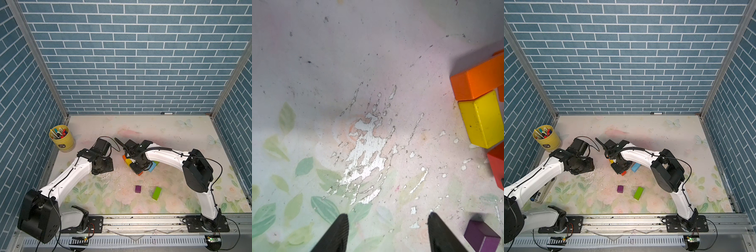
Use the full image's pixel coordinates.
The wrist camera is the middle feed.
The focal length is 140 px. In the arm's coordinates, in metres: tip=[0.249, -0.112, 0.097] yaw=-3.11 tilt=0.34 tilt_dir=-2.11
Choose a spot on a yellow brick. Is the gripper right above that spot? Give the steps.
Yellow brick: pixel (480, 118)
Spot straight below the gripper: (375, 162)
Offset right in the picture ≈ 0.117 m
Offset up in the picture ≈ 0.052 m
Picture right, in the arm's axes = (cos(yaw), sin(yaw)) = (cos(-3.11), sin(-3.11)) = (-1.000, -0.032)
Picture up, in the arm's axes = (-sin(yaw), cos(yaw)) = (0.032, -1.000)
Move = offset right · picture right + offset up · picture up = 0.117 · (-1.000, -0.032) + 0.052 · (0.032, -1.000) = (-0.115, -0.056) m
Target = tip + move = (0.249, -0.112) + (-0.115, -0.056) = (0.134, -0.168) m
Length of the move = √((-0.115)² + (-0.056)²) = 0.128 m
Lined up (within 0.02 m)? 0.128 ≥ 0.02, so no
